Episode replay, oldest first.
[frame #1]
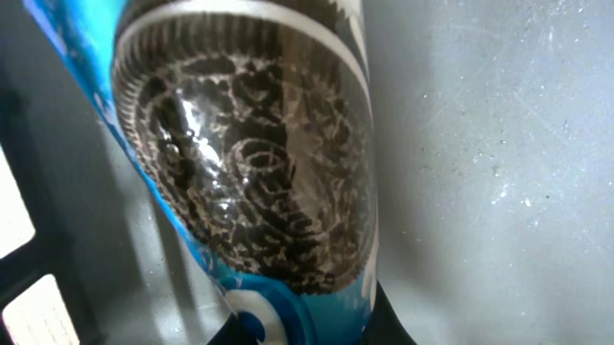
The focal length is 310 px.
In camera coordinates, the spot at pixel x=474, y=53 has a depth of 3.4 in.
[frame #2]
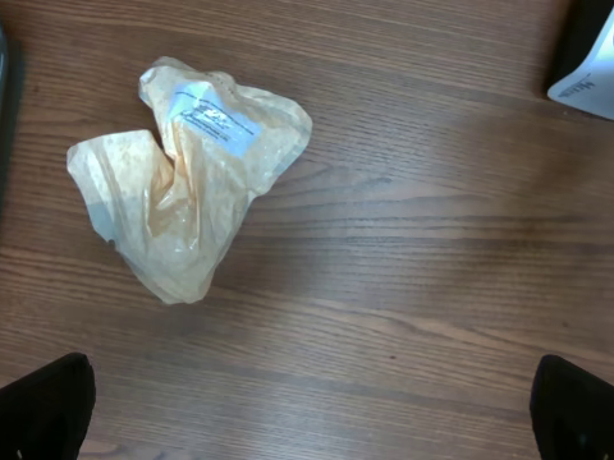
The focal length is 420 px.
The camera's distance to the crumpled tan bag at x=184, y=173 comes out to 12.3 in.
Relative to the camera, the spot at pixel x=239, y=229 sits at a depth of 14.6 in.
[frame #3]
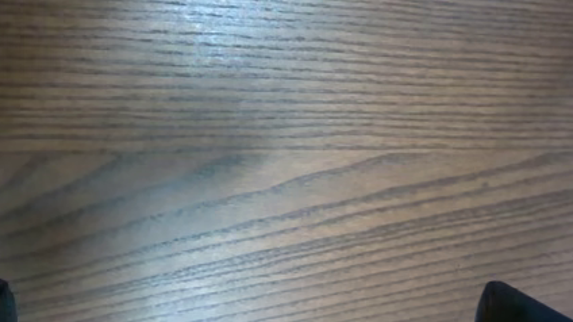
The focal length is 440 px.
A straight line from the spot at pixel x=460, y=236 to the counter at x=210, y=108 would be 6.4 in long.
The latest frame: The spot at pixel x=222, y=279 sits 8.7 in from the camera.
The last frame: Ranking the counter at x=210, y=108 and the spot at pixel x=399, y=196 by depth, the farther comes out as the spot at pixel x=399, y=196.
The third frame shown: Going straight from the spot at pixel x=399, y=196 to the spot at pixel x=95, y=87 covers 6.3 in.
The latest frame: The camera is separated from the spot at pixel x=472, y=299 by 11.1 in.
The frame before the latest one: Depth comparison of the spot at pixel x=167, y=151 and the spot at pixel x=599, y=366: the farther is the spot at pixel x=599, y=366.
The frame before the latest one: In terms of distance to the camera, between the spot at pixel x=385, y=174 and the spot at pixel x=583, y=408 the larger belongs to the spot at pixel x=385, y=174.
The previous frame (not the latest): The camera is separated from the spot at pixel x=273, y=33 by 14.2 in.
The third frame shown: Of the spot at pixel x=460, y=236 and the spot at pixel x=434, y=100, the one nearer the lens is the spot at pixel x=434, y=100.
